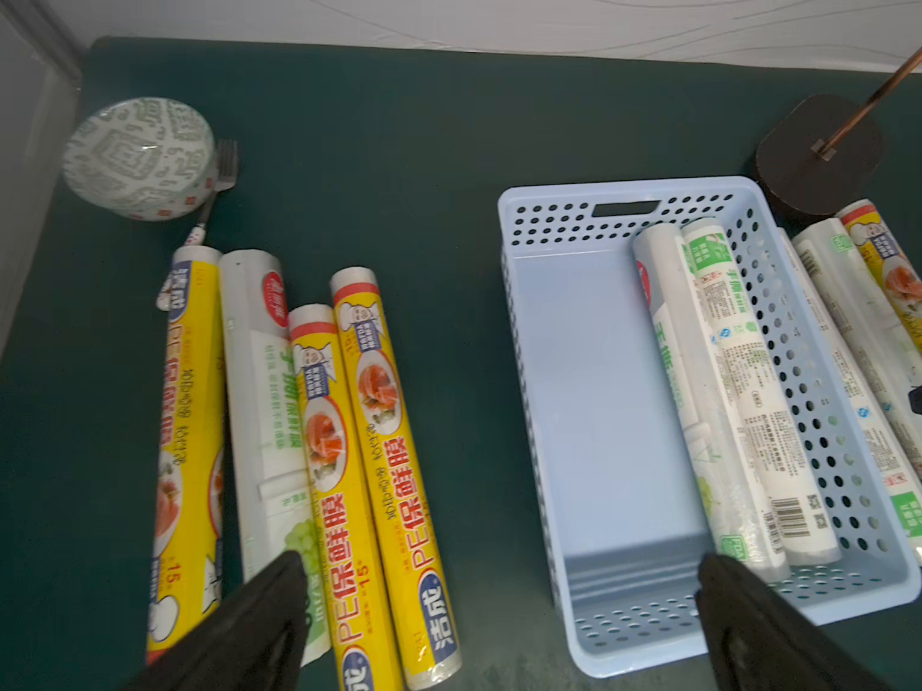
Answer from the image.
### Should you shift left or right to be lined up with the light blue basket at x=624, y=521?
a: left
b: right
b

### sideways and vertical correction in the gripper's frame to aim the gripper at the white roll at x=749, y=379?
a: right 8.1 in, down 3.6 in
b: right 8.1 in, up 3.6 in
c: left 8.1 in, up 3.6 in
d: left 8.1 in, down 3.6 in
a

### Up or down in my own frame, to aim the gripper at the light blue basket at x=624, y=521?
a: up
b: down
b

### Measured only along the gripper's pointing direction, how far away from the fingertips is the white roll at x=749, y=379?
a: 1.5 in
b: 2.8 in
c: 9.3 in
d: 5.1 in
c

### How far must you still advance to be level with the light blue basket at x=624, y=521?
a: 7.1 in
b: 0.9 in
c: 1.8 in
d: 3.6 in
a

